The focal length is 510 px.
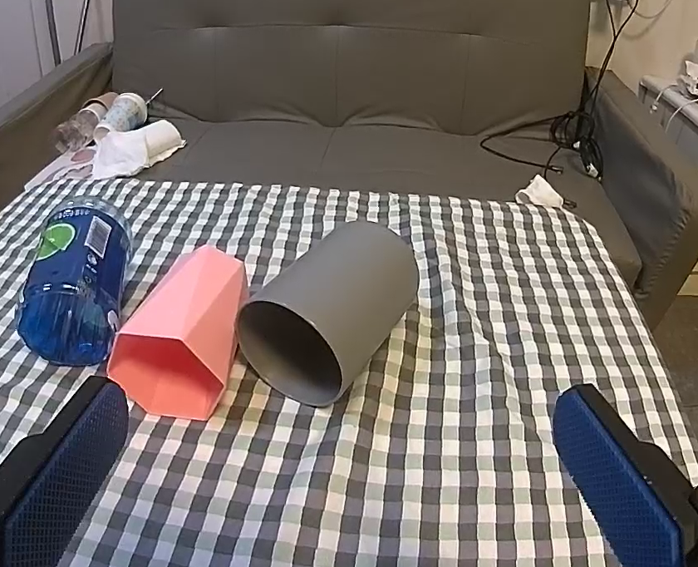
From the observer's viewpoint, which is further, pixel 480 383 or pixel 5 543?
pixel 480 383

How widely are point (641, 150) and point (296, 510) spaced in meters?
0.88

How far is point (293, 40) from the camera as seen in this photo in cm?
105.6

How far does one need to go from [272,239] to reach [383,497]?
9.13 inches

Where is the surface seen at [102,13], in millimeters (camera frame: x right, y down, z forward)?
(-680, -725, 1146)

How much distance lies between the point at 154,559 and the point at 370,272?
7.35 inches

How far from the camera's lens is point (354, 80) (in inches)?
42.75

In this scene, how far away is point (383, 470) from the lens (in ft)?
0.82

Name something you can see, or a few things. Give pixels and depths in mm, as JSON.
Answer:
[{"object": "checked table", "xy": [385, 509], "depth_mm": 233}, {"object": "pink faceted cup", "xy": [182, 334], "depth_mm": 238}, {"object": "blue printed cup", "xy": [76, 276], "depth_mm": 268}, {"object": "grey sofa", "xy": [344, 93], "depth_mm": 1102}, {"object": "grey round cup", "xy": [331, 309], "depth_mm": 254}]

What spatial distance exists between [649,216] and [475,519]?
0.76m

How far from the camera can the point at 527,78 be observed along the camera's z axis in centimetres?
104.1

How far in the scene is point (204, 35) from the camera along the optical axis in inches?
41.90

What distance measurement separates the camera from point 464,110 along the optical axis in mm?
1092

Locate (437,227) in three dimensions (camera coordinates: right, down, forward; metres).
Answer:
(0.074, -0.046, 0.423)

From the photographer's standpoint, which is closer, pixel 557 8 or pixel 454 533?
pixel 454 533

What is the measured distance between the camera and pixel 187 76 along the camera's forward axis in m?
1.11

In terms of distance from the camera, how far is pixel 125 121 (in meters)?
1.01

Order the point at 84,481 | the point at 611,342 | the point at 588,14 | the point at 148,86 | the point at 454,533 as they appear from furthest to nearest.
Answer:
the point at 148,86
the point at 588,14
the point at 611,342
the point at 454,533
the point at 84,481
